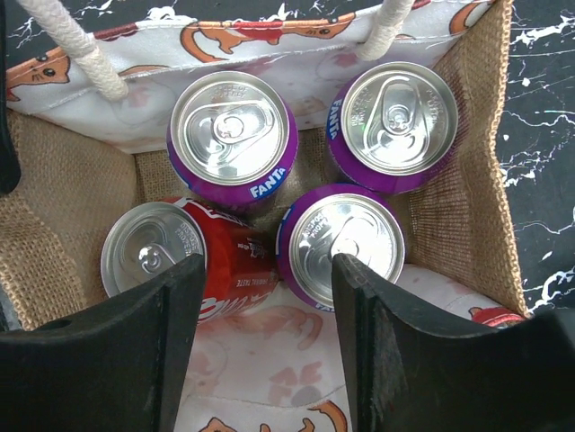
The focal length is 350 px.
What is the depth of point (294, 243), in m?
0.162
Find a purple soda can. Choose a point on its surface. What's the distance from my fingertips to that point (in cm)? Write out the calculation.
Where the fingertips would meet: at (268, 259), depth ≈ 14.9 cm
Purple soda can: at (338, 218), depth ≈ 16.2 cm
Ahead = object depth − fingertip depth = 16.2 − 14.9 = 1.3 cm
Right of the fingertips ≈ 3.1 cm
Down from the fingertips ≈ -1.7 cm
Straight-line distance = √(ahead² + right² + down²) = √(1.3² + 3.1² + (-1.7)²) = 3.8 cm
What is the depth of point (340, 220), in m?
0.162
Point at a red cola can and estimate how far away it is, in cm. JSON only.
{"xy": [156, 234], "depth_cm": 16.0}
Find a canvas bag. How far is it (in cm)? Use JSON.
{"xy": [78, 184], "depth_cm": 18.4}
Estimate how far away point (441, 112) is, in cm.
16.0
